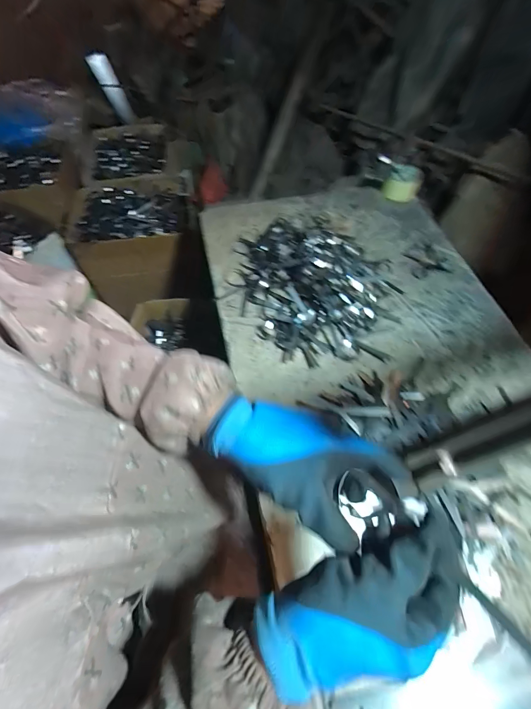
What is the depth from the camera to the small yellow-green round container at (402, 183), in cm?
81.4
